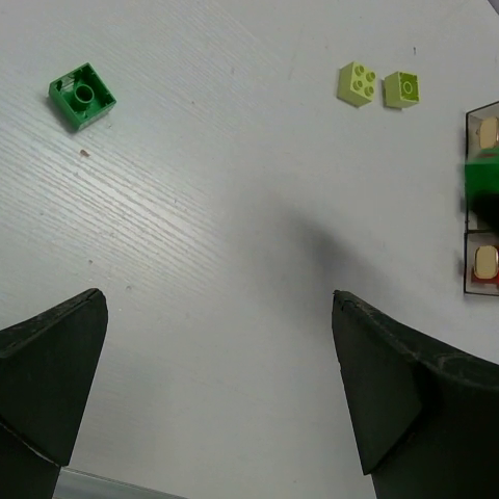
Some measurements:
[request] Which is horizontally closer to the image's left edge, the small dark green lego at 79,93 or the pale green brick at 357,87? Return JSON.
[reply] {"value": "the small dark green lego"}
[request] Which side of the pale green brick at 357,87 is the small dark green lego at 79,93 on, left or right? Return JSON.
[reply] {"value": "left"}
